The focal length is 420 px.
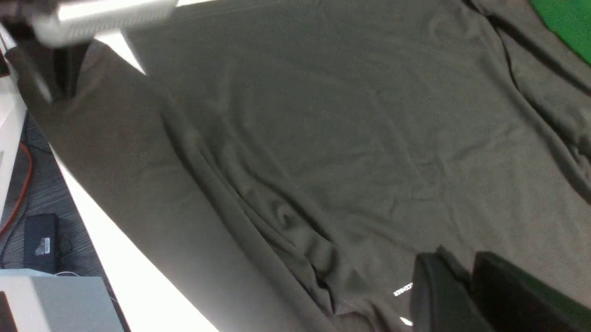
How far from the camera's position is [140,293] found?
37.7 centimetres

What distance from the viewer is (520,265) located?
1.526 feet

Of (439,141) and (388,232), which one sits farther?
(439,141)

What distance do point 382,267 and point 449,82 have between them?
0.944 ft

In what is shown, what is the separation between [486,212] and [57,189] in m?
1.103

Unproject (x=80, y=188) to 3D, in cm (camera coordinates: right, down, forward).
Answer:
(-21.8, 1.4, 40.9)

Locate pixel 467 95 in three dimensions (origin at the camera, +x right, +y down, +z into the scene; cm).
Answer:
(22.1, -10.6, 56.6)

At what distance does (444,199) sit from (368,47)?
0.757ft

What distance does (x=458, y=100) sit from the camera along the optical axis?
558 millimetres

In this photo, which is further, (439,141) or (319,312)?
(439,141)

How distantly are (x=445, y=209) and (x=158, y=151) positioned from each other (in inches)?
12.71

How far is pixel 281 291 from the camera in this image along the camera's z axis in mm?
399

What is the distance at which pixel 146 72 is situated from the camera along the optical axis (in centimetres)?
48.0

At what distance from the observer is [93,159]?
0.424 m

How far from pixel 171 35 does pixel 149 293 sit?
304 millimetres

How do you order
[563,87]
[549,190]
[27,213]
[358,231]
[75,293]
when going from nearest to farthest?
[358,231] < [549,190] < [563,87] < [75,293] < [27,213]

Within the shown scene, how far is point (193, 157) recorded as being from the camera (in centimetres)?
44.3

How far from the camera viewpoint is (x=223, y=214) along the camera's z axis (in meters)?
0.422

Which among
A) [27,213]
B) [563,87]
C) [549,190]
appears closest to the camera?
[549,190]

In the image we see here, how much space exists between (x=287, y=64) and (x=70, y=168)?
0.894 feet

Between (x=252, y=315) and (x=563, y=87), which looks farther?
(x=563, y=87)

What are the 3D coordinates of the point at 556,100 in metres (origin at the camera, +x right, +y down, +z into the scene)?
(0.353, -0.102, 0.590)

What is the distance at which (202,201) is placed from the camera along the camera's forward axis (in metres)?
0.426
